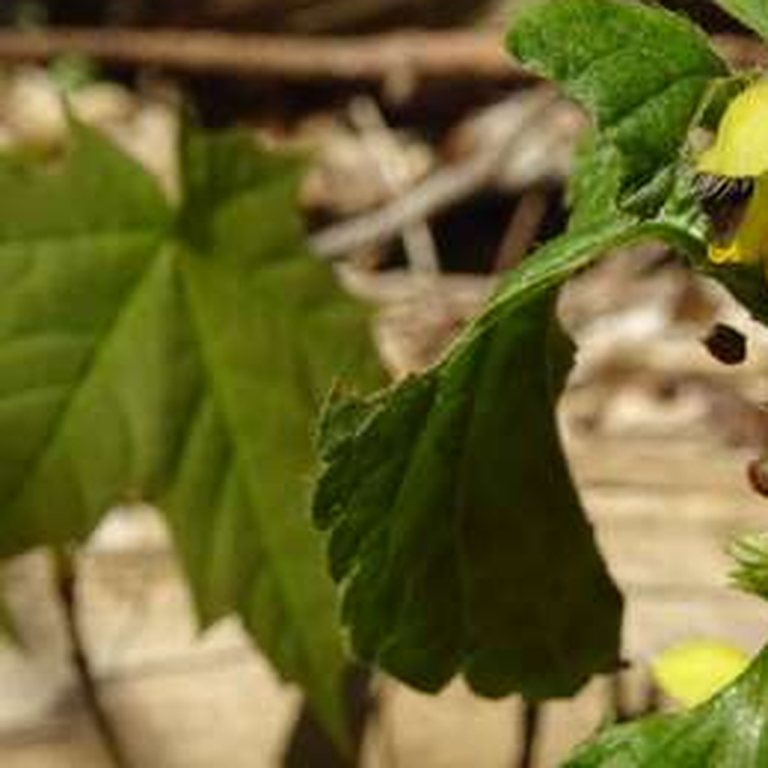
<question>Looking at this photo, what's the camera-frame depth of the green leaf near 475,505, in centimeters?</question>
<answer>approximately 21.4 centimeters</answer>
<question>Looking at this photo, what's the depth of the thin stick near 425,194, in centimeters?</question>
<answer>approximately 42.0 centimeters</answer>
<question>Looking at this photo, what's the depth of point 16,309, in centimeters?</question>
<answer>approximately 26.6 centimeters</answer>
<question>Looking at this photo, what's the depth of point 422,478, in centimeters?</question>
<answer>approximately 20.8 centimeters</answer>
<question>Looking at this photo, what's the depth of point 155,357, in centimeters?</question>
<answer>approximately 26.9 centimeters</answer>
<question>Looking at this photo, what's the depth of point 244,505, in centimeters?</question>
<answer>approximately 26.8 centimeters</answer>
